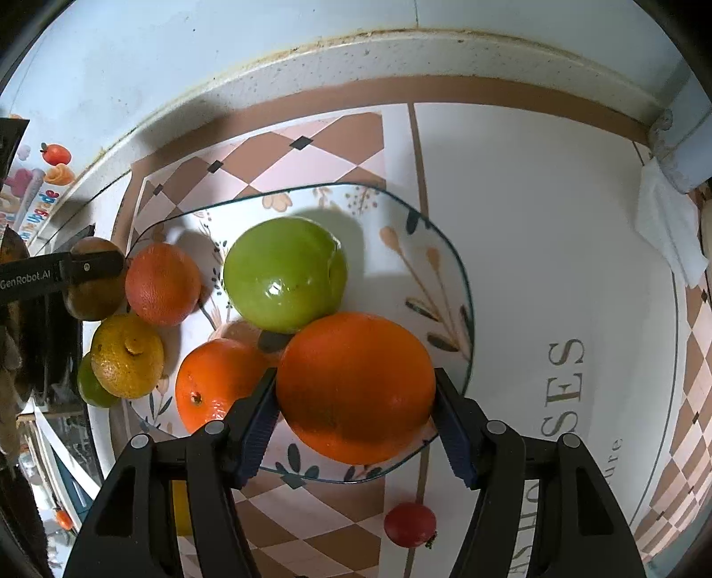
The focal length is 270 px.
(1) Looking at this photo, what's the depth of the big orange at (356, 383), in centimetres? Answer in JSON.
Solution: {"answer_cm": 8.1}
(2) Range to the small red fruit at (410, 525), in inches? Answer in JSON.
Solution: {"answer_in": 4.4}
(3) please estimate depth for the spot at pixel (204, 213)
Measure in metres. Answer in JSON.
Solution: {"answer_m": 0.156}
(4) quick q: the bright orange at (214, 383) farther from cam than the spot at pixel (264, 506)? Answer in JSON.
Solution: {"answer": false}
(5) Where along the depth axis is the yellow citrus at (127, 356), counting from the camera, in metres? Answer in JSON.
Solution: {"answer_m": 0.127}
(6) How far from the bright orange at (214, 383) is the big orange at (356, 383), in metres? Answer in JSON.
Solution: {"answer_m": 0.071}
